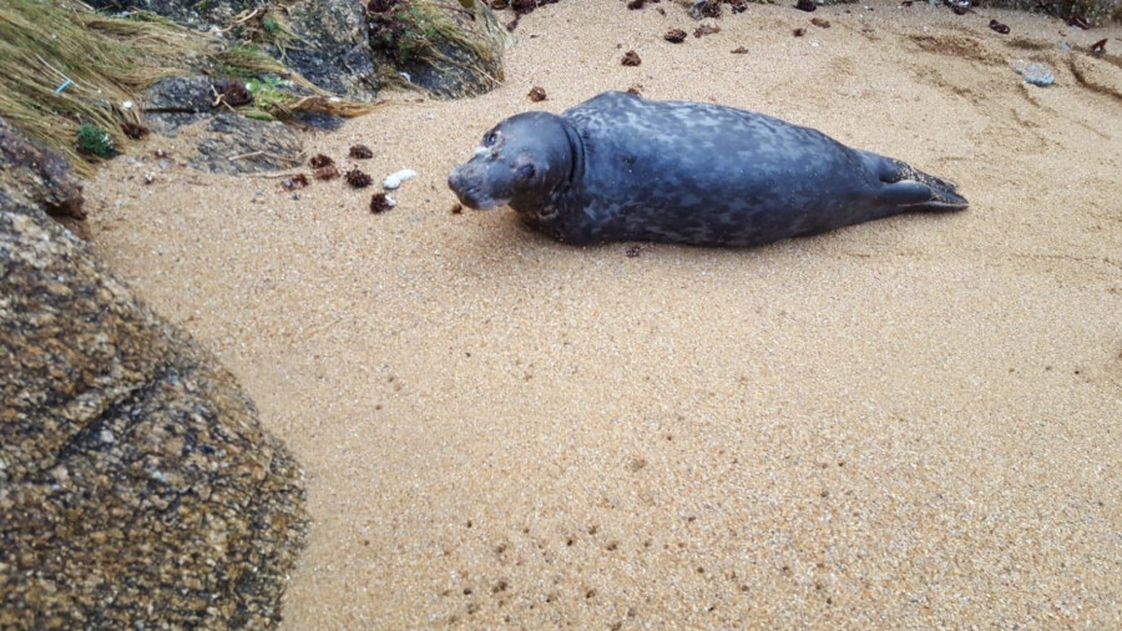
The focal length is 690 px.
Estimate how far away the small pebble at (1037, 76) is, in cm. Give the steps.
Edge pixels: (1015, 70), (1054, 75)
True size ≈ 30.4 cm
Size in pixels = √((1054 − 1015)² + (75 − 70)²) = 39 px
Distance from the camera = focal length × true size ÷ size in pixels = 690 × 30.4 ÷ 39 = 537.8 cm
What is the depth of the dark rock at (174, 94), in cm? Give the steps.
Edge pixels: (142, 95), (217, 94)
True size ≈ 37.7 cm
Size in pixels = √((217 − 142)² + (95 − 94)²) = 75 px
Distance from the camera = focal length × true size ÷ size in pixels = 690 × 37.7 ÷ 75 = 346.8 cm
